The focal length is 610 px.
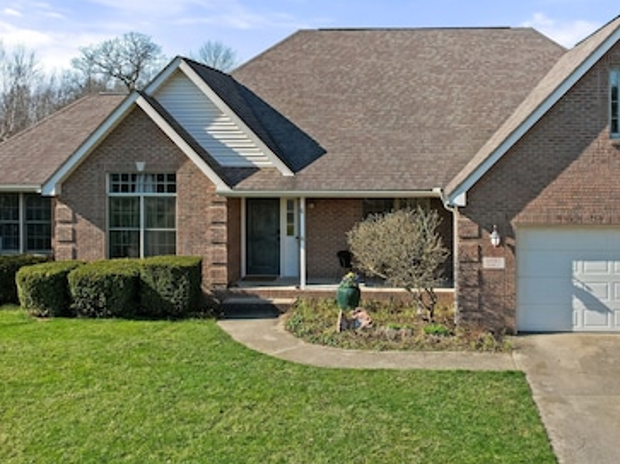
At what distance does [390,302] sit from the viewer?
14656mm

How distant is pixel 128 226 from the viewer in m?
16.3

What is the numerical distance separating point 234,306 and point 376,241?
163 inches

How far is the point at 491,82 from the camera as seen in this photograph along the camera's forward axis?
17526 millimetres

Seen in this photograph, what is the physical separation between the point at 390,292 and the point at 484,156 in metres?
4.12

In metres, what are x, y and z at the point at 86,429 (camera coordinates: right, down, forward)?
(-2.80, 2.50, 8.38)

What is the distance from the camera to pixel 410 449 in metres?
7.25

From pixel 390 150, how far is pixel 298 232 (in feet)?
10.9

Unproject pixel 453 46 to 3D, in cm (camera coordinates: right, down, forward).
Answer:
(464, -602, 1917)

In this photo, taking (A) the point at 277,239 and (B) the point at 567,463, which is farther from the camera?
(A) the point at 277,239

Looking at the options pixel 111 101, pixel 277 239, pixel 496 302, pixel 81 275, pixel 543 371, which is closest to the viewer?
pixel 543 371

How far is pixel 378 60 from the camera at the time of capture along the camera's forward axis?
19.3 metres

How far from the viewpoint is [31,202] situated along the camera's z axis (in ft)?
60.4

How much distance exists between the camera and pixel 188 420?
8461 mm

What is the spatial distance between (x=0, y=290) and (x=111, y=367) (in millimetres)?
7024

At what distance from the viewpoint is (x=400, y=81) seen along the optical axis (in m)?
18.3

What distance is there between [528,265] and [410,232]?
2.57 m

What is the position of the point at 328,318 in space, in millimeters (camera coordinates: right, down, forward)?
(445, 1882, 13569)

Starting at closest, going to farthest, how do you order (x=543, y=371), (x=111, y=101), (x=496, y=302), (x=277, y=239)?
(x=543, y=371), (x=496, y=302), (x=277, y=239), (x=111, y=101)

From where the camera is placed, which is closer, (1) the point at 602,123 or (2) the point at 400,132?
(1) the point at 602,123

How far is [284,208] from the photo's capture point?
17.1m

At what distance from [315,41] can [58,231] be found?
32.4 ft
